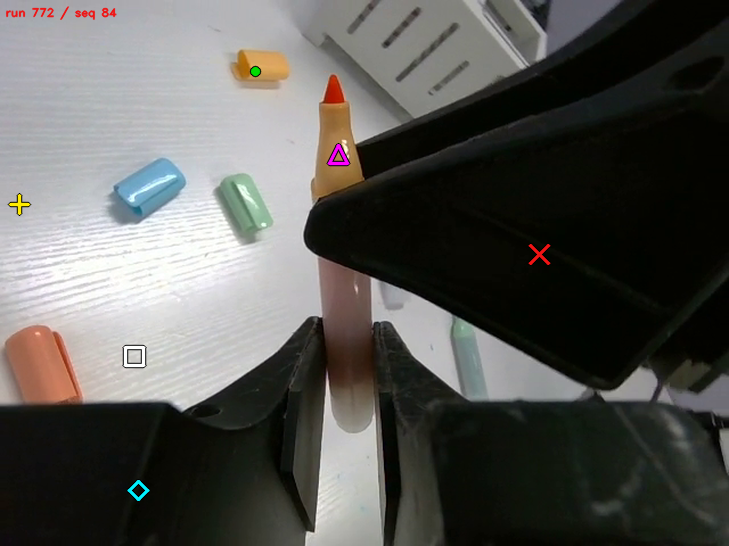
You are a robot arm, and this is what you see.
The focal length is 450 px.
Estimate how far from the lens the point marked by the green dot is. Approx. 35.0cm.
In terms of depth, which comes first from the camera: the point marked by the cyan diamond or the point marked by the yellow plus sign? The point marked by the cyan diamond.
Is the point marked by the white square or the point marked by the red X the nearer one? The point marked by the red X.
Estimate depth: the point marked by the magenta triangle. Approx. 10.3cm.
